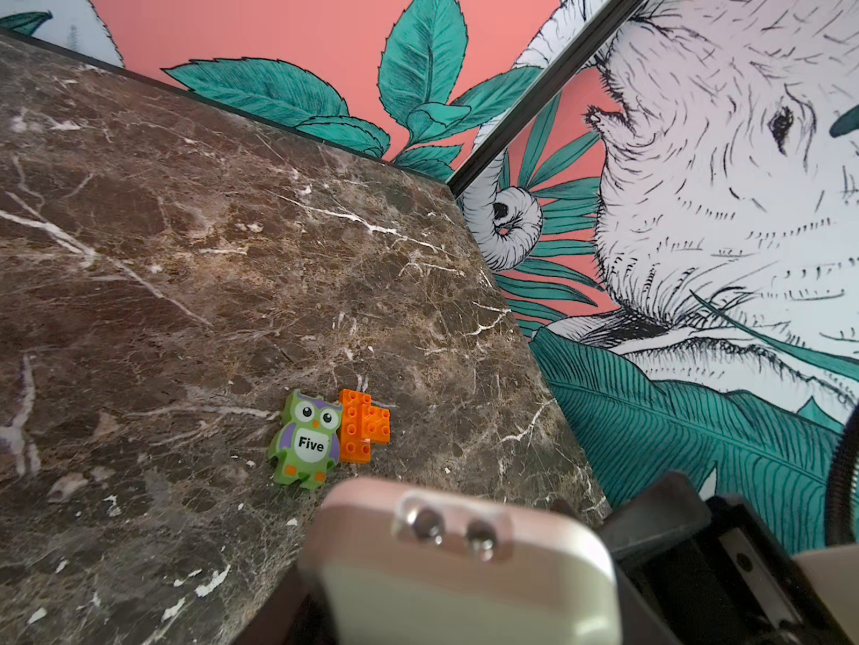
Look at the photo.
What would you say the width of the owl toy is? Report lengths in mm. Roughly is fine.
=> approximately 54 mm
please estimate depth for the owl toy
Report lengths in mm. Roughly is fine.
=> approximately 302 mm
